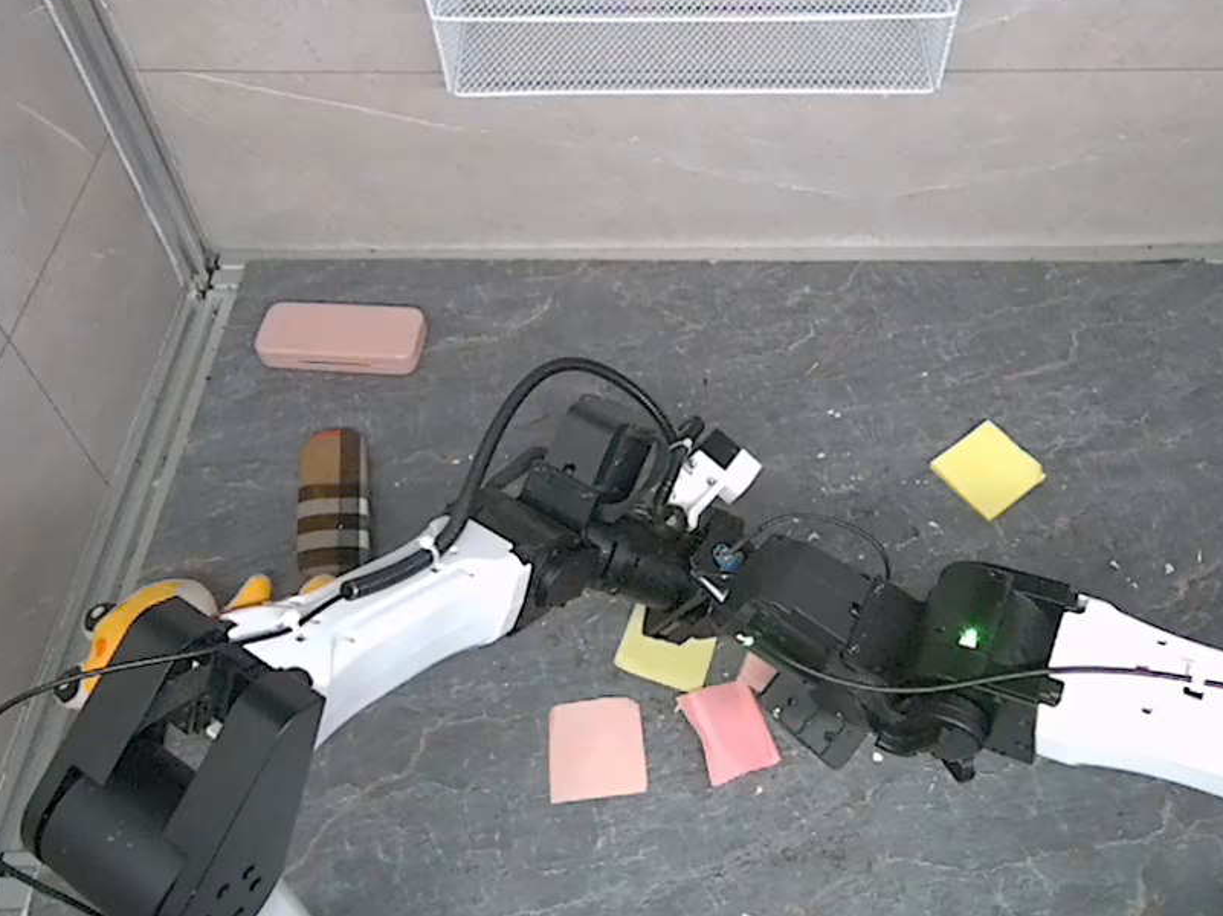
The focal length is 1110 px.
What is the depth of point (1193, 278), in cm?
123.0
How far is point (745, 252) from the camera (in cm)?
126.4
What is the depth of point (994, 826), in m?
0.85
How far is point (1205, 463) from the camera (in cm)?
106.7
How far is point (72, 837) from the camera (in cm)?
46.1
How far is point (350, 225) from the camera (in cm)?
123.5
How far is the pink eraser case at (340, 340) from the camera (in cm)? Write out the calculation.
Real span ≈ 17.8 cm
Edge pixels: (255, 340), (426, 340)
Span in pixels = 426 - 255 = 171 px
Depth = focal length · real span / span in pixels = 1110 · 17.8 / 171 = 115.5 cm
